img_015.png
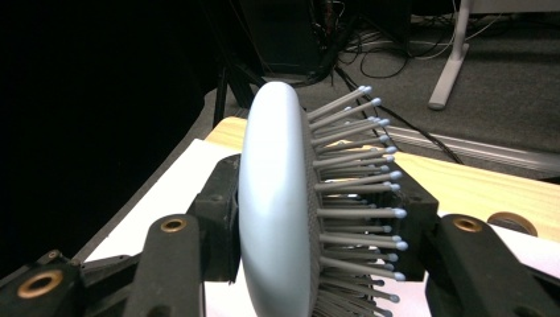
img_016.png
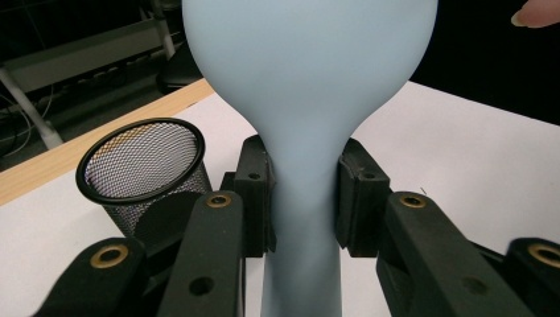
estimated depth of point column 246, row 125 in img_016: 0.39 metres.
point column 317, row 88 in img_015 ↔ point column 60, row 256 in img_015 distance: 1.58 metres.
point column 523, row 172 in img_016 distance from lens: 0.31 metres.
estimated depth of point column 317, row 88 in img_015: 1.68 metres.
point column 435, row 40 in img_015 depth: 1.65 metres.
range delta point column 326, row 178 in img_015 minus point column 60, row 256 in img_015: -0.14 metres.
